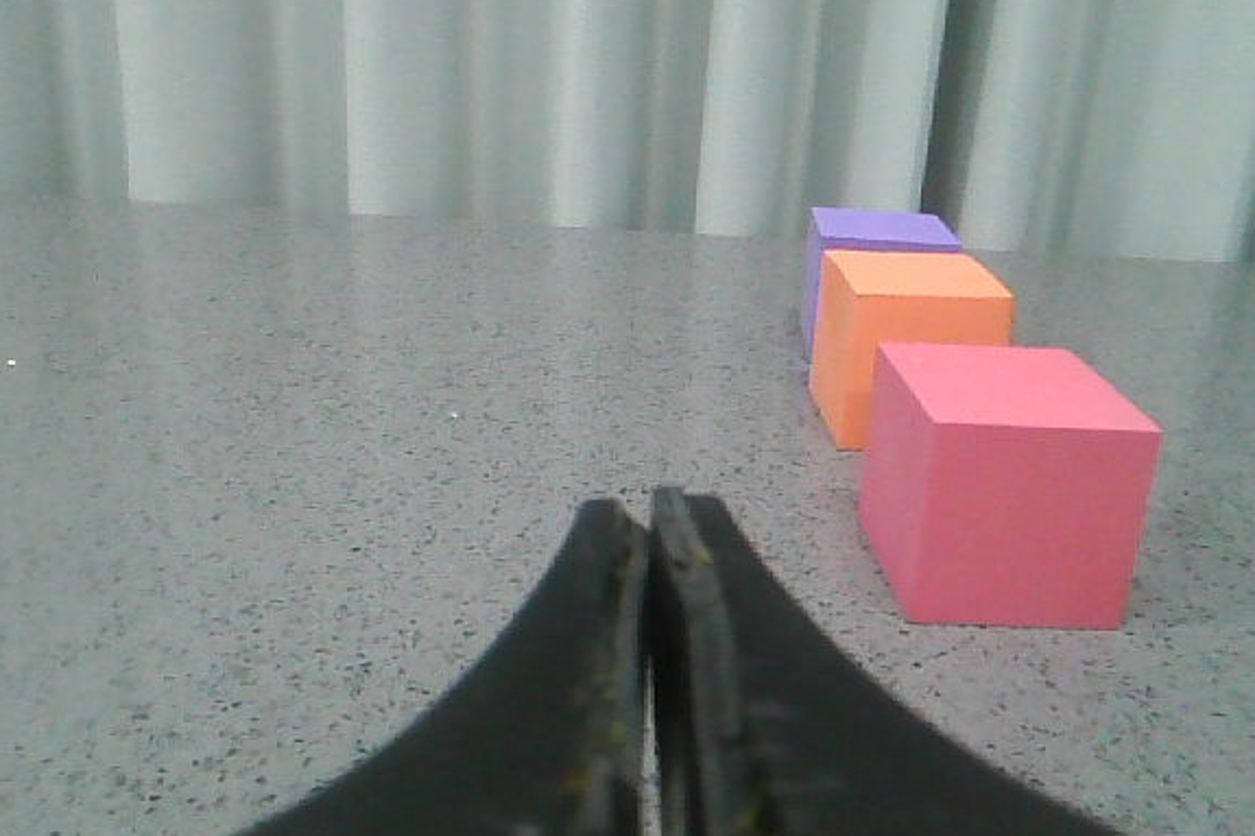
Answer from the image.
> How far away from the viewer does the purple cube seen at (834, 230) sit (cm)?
47.8 cm
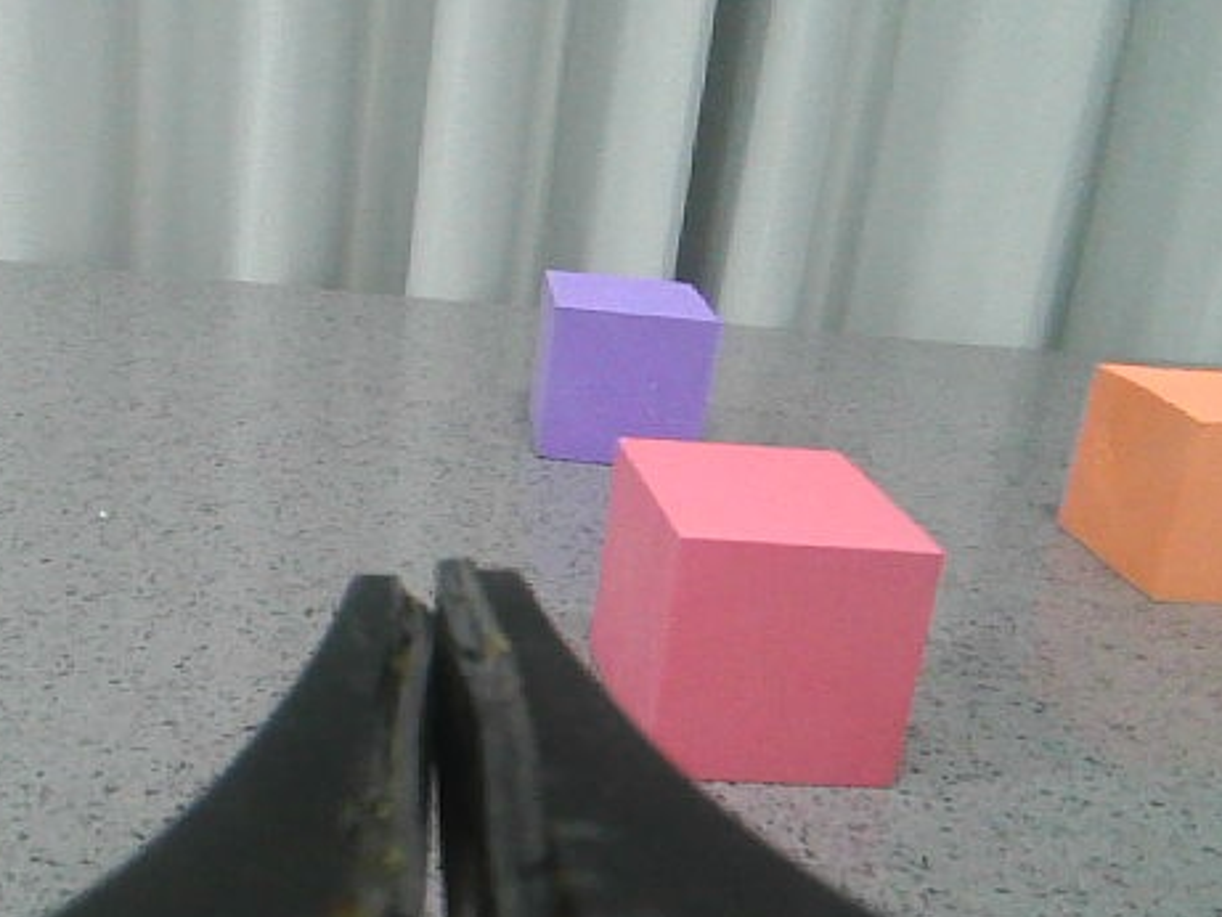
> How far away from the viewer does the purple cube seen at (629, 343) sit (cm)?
47.6 cm
